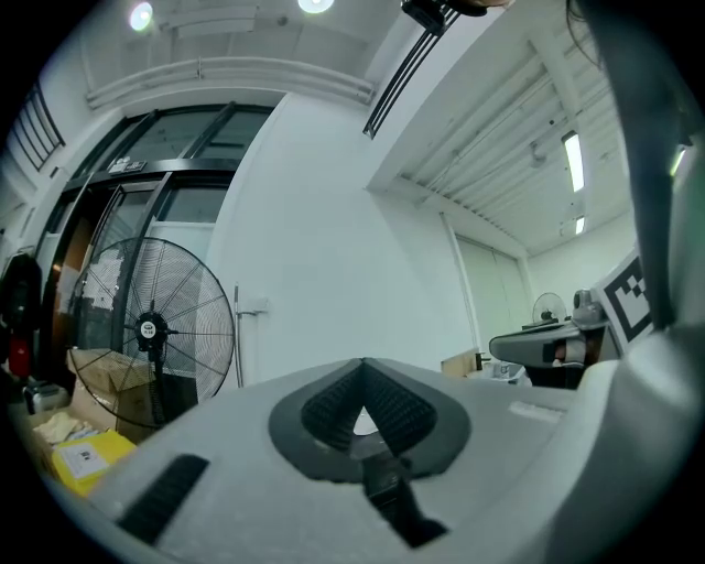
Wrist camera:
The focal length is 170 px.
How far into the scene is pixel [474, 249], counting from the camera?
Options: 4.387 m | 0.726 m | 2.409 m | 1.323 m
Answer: 2.409 m
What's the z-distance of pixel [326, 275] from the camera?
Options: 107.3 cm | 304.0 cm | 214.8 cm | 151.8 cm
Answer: 107.3 cm
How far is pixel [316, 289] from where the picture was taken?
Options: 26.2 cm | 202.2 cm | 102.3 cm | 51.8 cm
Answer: 102.3 cm
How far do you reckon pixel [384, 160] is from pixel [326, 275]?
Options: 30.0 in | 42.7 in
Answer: 42.7 in
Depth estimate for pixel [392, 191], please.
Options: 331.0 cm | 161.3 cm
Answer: 161.3 cm
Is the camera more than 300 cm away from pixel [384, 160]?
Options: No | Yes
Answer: No
